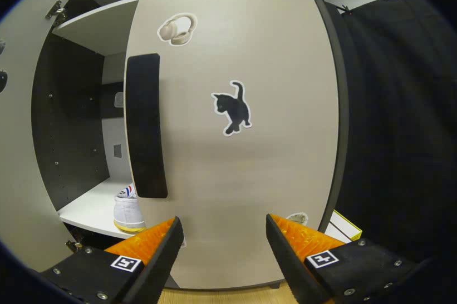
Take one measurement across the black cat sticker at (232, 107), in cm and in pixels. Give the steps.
Physical size ~ 3.7 cm
Opposite edges: (216, 112), (248, 104)
Size in the image = sqrt((248 - 216)**2 + (112 - 104)**2) = 33 px
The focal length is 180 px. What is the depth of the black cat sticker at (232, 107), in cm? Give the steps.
Distance from the camera = focal length * physical size / size in the image = 180 * 3.7 / 33 = 20.2 cm
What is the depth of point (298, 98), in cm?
19.3
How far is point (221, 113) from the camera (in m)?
0.191
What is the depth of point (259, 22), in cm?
17.7
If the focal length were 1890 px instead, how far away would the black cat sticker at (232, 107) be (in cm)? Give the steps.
Distance from the camera = focal length * physical size / size in the image = 1890 * 3.7 / 33 = 211.9 cm
